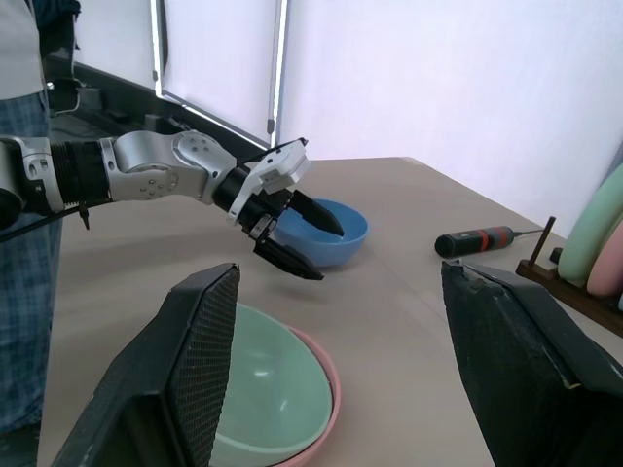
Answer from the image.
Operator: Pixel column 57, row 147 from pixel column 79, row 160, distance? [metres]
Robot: 0.020 metres
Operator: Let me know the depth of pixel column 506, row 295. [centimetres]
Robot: 7.3 centimetres
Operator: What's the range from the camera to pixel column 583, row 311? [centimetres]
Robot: 50.5 centimetres
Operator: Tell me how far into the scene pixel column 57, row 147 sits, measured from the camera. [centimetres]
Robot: 33.8 centimetres
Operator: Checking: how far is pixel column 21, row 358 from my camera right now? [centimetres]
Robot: 86.1 centimetres
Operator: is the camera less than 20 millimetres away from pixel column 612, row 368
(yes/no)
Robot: no
